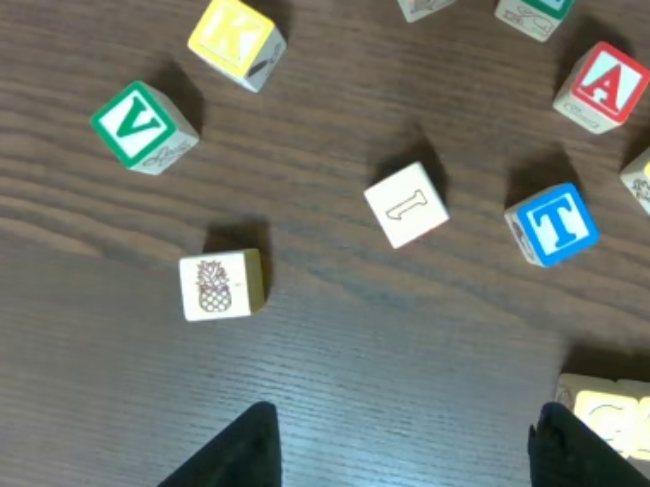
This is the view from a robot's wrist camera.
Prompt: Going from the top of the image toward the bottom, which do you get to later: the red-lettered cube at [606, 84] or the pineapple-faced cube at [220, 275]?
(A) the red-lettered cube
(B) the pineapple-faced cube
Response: (B) the pineapple-faced cube

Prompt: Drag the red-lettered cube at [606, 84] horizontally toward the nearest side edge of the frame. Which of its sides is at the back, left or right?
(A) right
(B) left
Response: (B) left

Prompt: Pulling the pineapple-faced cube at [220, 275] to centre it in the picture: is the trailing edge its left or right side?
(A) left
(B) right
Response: (A) left

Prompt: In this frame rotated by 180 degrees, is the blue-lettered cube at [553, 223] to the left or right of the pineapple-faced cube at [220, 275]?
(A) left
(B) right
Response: (A) left

